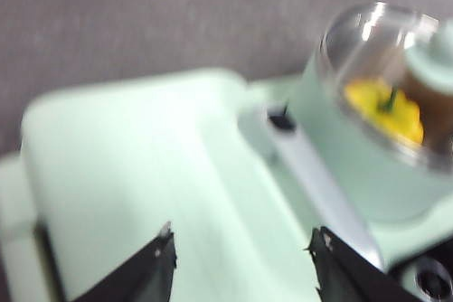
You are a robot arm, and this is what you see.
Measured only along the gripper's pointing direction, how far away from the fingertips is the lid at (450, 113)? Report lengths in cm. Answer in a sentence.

The remaining forward travel before the fingers are even with the lid at (450, 113) is 21.2 centimetres.

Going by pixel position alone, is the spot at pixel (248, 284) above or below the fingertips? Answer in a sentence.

The spot at pixel (248, 284) appears below the fingertips in the photo.

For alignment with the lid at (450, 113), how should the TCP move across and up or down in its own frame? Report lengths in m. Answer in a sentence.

To center the lid at (450, 113) on the tool axis, the gripper moves 0.163 metres to the right and 0.022 metres down.

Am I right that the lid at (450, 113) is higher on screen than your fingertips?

Yes.

